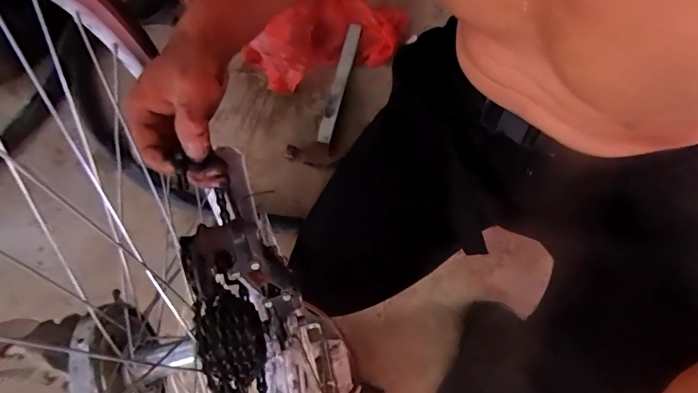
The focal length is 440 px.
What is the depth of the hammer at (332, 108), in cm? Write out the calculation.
Edge pixels: (360, 28), (292, 161)
Real span across the line of sight ≈ 30.3 cm
Span in pixels = sqrt((360 - 292)^2 + (161 - 28)^2) = 149 px
Distance from the camera = focal length * real span / span in pixels = 440 * 30.3 / 149 = 89.5 cm
